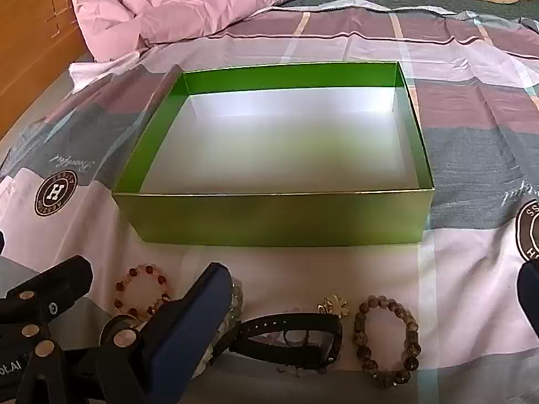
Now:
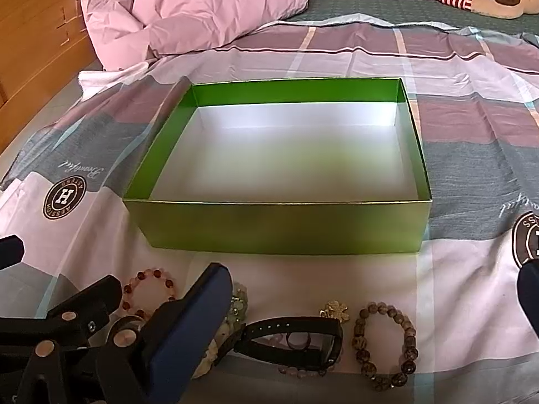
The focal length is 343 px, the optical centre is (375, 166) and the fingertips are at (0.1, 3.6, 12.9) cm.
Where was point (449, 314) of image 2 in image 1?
[453, 308]
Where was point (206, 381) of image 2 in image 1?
[204, 380]
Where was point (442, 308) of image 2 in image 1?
[445, 301]
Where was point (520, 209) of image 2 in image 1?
[523, 197]
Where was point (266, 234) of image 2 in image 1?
[262, 226]
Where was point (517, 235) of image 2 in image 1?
[521, 224]
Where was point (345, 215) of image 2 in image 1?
[343, 205]
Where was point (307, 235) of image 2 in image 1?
[303, 226]
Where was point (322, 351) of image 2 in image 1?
[322, 348]
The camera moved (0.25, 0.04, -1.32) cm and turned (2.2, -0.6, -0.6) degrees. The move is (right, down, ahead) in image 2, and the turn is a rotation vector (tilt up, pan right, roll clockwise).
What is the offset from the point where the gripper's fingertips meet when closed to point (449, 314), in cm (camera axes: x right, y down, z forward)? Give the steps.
Match in image 1: (453, 308)
Lens distortion: too large to triangulate
Depth by eye ≈ 26.5 cm
Right of the camera ≈ 6.2 cm
Down from the camera ≈ 12.5 cm
Offset = (right, down, depth) − fingertips = (6.2, 12.5, 26.5) − (0.1, 3.6, 12.9) = (6.1, 8.9, 13.6) cm
Would closing now pinch that exact spot? no
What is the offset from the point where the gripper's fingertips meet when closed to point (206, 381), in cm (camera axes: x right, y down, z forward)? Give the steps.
Match in image 1: (204, 380)
Lens distortion: significant, but it mostly cancels in the depth
Without the rotation = (204, 380) rotated by (-2.2, 0.6, 0.6) degrees = (202, 396)
Parallax in y = 396 − 381 = 15 px
Pixels from centre = 396 − 166 = 230 px
Depth = (focal length × move down − pixels from centre × move ahead) / parallax = (343 × 0.04 − 230 × (-1.32)) / 15 = (13.72 − (-303.6)) / 15 = 317.32 / 15 = 21.2 cm
Right of the camera ≈ -13.7 cm
Down from the camera ≈ 17.4 cm
Offset = (right, down, depth) − fingertips = (-13.7, 17.4, 21.2) − (0.1, 3.6, 12.9) = (-13.8, 13.8, 8.3) cm
Would closing now pinch that exact spot? no
